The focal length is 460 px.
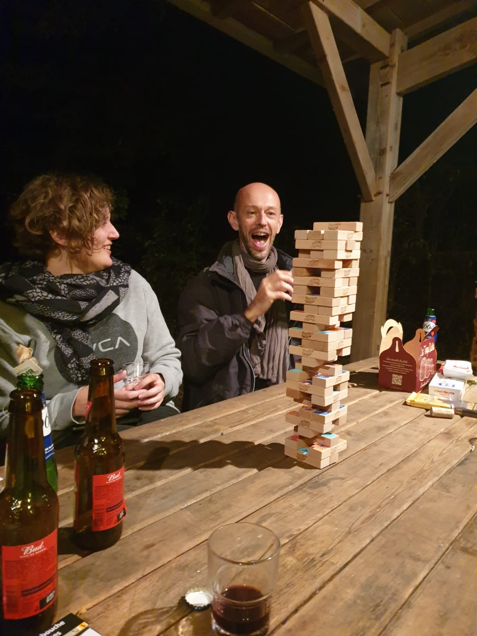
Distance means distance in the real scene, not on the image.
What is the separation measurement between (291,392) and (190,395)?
110cm

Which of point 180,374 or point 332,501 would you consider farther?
point 180,374

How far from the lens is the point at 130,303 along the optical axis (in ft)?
6.16

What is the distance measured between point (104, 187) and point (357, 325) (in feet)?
7.13

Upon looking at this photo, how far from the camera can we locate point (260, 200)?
7.47 feet

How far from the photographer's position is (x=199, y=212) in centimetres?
450

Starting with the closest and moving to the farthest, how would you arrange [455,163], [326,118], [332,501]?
[332,501], [455,163], [326,118]

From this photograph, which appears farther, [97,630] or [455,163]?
[455,163]

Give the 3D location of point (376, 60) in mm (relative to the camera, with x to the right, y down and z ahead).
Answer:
(942, -1758, 3156)

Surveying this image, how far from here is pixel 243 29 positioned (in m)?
3.08

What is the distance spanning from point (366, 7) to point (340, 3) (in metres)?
0.29

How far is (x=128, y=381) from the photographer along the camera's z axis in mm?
1542

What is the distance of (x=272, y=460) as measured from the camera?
1.19 m

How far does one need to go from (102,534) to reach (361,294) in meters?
2.81

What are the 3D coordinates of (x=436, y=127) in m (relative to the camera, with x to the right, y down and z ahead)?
(2.13, -2.05, 4.98)

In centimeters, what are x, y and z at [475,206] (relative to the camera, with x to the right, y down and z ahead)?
(239, -113, 466)

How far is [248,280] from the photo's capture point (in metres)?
2.34

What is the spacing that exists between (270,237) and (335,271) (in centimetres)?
127

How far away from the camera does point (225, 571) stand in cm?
64

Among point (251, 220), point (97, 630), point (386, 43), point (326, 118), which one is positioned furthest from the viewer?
point (326, 118)

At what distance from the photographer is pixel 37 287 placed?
62.6 inches

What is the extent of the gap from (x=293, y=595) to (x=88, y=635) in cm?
30
